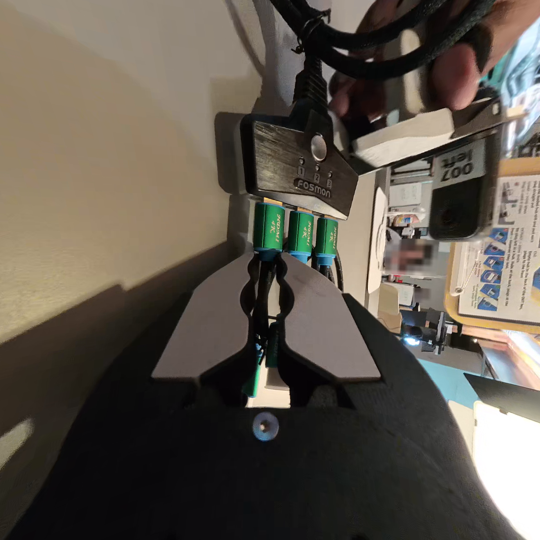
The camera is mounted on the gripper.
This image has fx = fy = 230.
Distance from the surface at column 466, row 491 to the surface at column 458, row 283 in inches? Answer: 22.1
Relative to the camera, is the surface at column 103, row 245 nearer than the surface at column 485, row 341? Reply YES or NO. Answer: YES.
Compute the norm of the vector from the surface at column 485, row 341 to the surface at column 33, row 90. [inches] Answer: 255.5
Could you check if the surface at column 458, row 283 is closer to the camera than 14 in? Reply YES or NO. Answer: NO.
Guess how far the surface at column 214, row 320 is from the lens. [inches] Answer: 3.2
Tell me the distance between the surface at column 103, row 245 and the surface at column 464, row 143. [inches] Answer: 10.1
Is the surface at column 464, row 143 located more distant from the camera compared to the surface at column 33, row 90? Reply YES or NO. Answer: YES.
